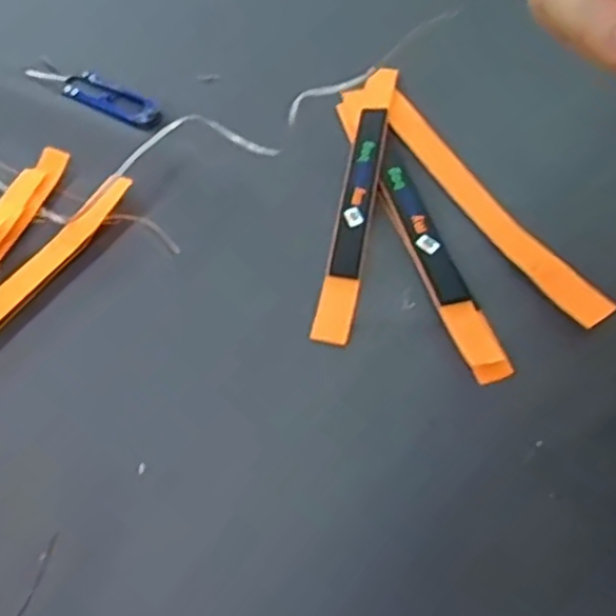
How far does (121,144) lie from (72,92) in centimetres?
6.9

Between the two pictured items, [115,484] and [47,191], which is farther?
[47,191]

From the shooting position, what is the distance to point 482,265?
43.4 centimetres

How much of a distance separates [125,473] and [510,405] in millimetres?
204

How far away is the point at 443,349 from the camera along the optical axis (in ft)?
1.336

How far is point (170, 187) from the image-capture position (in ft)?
1.470

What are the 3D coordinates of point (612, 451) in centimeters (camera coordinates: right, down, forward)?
(15.2, 7.1, 37.9)

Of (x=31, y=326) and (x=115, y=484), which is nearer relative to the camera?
(x=115, y=484)

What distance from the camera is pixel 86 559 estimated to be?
347 millimetres

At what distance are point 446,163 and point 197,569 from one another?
0.291 metres

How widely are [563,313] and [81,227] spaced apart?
289 mm

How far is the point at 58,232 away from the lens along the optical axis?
44.2 centimetres

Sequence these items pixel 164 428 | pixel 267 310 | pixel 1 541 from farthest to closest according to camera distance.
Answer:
pixel 267 310 → pixel 164 428 → pixel 1 541

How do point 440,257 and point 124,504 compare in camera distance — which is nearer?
point 124,504

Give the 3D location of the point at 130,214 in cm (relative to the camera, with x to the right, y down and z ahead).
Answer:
(-11.2, -5.9, 44.6)

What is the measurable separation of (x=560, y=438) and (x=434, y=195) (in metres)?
0.166

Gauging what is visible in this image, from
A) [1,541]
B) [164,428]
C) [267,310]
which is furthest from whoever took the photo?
[267,310]

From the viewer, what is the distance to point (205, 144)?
444 millimetres

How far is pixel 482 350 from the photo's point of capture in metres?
0.406

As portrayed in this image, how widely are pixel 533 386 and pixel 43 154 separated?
1.104 ft

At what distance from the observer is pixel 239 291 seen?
42.7 cm

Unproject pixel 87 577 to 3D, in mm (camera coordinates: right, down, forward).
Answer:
(-105, 128, 343)

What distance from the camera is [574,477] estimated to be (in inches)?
14.74
